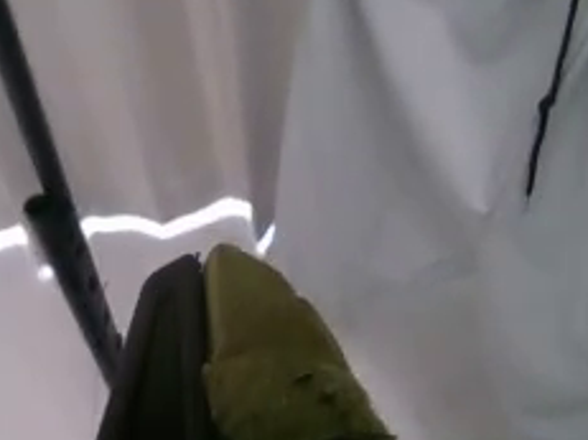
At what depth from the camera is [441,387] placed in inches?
53.84

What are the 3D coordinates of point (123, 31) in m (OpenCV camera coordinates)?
(-0.268, -0.293, 1.300)

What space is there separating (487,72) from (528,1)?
7.4 cm

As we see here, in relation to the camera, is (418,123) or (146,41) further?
(146,41)

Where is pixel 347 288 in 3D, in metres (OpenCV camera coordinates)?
(0.058, 0.082, 0.992)

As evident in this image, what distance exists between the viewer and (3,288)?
1502 millimetres

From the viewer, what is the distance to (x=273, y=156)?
1.515m

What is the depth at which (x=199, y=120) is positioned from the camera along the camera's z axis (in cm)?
145.4

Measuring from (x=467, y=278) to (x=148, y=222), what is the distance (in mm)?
889

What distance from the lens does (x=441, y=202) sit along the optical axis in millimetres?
767

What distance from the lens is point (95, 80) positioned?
1.360 meters

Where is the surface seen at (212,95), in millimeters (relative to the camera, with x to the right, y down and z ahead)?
(-142, -207, 1421)

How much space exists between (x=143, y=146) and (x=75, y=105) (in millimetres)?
146

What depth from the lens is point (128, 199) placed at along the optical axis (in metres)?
1.566

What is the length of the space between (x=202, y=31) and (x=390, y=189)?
598 millimetres

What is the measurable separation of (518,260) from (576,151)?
0.139m

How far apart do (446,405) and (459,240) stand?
0.625m

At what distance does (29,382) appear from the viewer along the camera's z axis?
4.533 feet

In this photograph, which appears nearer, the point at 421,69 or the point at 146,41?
the point at 421,69

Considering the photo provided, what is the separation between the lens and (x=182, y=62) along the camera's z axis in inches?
53.58
